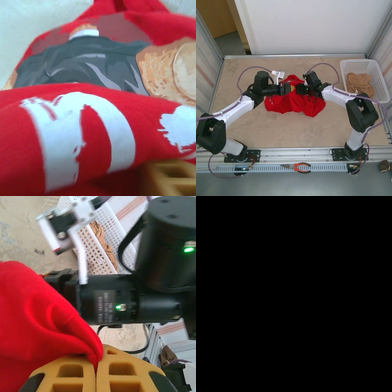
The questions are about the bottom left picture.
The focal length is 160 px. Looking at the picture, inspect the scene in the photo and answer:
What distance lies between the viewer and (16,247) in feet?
1.129

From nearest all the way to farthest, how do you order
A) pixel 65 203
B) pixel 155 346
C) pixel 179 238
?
pixel 179 238
pixel 65 203
pixel 155 346

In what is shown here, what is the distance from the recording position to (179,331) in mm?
714

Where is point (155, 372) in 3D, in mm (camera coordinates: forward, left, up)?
(63, -22, -30)

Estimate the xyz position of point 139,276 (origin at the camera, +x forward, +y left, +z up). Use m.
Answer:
(0.150, -0.038, 0.015)

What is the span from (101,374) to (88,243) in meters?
0.412

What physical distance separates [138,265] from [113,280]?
1.15 inches

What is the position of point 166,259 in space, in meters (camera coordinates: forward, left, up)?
(0.120, -0.050, 0.025)

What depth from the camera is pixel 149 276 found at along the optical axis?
0.453 feet

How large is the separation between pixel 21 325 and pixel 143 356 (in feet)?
1.857

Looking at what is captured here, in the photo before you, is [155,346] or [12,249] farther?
[155,346]

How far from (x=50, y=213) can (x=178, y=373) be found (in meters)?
0.446

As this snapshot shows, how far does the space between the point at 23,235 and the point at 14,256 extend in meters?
0.072

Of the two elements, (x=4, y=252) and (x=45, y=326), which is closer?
(x=45, y=326)

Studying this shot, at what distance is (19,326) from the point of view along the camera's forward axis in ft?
0.265

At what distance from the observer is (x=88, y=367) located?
68 millimetres

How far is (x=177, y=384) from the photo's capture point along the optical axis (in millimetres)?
399

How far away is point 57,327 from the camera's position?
7.8cm

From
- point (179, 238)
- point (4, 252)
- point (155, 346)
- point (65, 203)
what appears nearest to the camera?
point (179, 238)

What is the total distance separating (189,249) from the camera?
109 millimetres

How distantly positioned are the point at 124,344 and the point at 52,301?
18.61 inches

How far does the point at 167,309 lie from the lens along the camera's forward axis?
160mm
